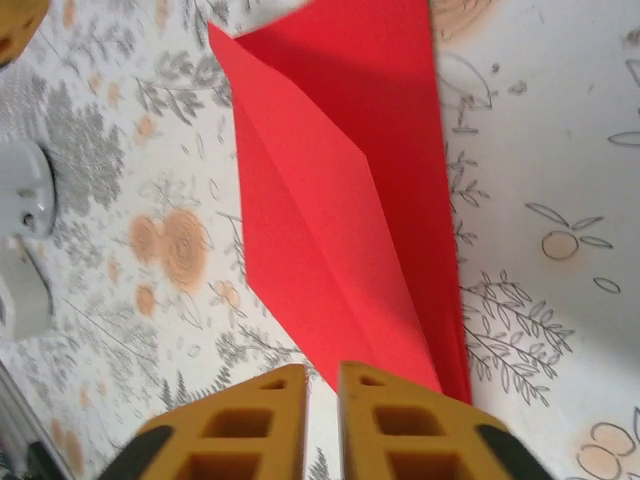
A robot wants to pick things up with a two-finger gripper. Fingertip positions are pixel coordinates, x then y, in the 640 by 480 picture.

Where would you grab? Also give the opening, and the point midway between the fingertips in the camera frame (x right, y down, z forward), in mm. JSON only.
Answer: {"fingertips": [[280, 204], [392, 115]], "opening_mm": 57, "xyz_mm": [3, -27, 143]}

